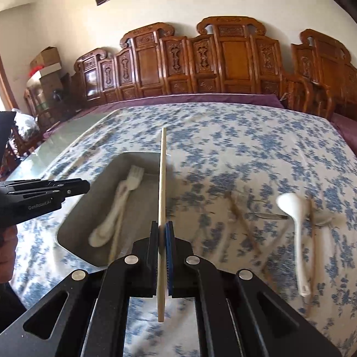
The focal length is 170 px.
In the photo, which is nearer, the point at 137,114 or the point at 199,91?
the point at 137,114

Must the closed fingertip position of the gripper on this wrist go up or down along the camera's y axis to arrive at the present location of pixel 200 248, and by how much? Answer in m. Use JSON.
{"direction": "down", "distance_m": 0.050}

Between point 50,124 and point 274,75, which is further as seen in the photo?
point 50,124

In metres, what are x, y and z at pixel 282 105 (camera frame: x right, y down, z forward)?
(0.651, -0.449, 0.830)

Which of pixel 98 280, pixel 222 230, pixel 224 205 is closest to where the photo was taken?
pixel 98 280

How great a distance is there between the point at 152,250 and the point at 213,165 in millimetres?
270

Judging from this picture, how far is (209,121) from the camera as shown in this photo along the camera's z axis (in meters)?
0.490

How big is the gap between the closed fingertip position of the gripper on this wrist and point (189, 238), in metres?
0.108

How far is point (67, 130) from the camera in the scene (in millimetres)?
736

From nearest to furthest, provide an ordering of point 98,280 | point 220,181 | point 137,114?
point 98,280, point 220,181, point 137,114

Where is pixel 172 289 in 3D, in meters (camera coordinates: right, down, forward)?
(-0.002, 0.049, 0.064)

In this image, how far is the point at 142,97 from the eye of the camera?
1.361 meters

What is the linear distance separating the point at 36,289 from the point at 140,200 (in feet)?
0.846

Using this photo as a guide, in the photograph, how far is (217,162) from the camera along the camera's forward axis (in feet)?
1.109

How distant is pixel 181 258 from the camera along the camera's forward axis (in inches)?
3.28

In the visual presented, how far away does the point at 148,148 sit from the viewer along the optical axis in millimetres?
417

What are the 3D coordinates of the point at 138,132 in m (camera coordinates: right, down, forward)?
(-0.121, -0.142, 0.501)

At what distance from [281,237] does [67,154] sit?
64.2 centimetres

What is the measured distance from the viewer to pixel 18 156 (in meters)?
1.019

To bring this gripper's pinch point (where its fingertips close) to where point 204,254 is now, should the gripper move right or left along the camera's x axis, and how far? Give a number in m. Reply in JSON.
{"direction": "right", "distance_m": 0.048}

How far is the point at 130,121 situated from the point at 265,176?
1.671ft

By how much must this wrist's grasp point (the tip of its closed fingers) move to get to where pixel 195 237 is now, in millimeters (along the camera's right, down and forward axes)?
(36, 40, 96)

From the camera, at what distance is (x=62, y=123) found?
1.328 metres

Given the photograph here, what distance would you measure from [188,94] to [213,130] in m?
0.870

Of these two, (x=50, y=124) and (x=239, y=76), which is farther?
(x=50, y=124)

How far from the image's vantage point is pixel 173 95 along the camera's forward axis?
47.90 inches

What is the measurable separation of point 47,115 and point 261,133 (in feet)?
6.320
